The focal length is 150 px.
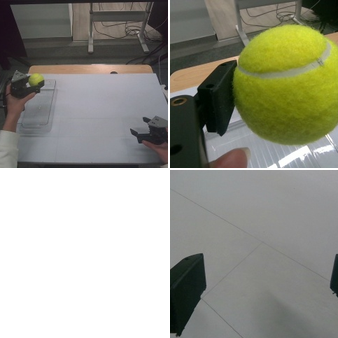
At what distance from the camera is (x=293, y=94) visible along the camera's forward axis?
0.07 metres

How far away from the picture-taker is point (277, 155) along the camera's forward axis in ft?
0.75

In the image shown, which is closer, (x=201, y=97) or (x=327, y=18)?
(x=201, y=97)

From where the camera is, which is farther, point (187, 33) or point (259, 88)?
point (187, 33)

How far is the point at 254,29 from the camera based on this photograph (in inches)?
77.33

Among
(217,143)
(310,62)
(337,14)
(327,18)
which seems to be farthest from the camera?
(327,18)

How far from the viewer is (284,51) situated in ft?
0.23

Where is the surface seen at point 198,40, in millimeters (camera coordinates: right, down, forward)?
(-596, -478, 1774)

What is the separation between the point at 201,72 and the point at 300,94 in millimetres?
385

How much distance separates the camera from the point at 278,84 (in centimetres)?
7.1

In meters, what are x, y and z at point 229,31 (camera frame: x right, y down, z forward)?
(-0.290, -0.657, 1.959)

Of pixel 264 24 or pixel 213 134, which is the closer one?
pixel 213 134

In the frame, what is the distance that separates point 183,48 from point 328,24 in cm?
177.9

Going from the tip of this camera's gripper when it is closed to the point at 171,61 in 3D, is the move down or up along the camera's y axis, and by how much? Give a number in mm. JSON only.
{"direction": "up", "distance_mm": 217}

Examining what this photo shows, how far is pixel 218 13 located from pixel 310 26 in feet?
4.53

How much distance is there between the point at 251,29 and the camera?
1966 millimetres

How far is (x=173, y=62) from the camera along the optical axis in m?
1.60

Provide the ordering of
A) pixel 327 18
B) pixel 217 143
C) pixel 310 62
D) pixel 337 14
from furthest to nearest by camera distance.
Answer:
1. pixel 327 18
2. pixel 337 14
3. pixel 217 143
4. pixel 310 62

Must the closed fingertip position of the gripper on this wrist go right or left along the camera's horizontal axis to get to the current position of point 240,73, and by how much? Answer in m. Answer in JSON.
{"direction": "left", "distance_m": 0.029}

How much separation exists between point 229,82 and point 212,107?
0.02 metres

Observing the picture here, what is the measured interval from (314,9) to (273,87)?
2.27 meters

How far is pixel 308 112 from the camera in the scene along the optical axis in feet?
0.23

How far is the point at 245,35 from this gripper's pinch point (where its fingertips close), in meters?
1.78

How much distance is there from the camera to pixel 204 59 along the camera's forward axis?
160.7 cm

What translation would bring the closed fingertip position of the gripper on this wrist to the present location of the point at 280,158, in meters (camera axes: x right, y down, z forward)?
(0.018, 0.118, 0.120)

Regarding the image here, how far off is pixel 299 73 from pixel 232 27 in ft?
6.91

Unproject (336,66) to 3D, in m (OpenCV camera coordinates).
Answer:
(0.042, -0.009, 0.071)
